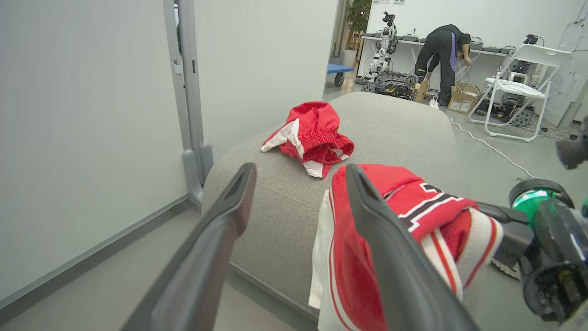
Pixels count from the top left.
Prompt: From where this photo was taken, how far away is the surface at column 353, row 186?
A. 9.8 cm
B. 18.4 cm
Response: A

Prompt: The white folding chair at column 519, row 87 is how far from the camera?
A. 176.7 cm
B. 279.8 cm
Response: A

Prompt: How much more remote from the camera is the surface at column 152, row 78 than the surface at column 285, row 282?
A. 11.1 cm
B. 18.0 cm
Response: A

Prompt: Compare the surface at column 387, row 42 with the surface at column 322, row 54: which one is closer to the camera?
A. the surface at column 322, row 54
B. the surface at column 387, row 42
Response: A

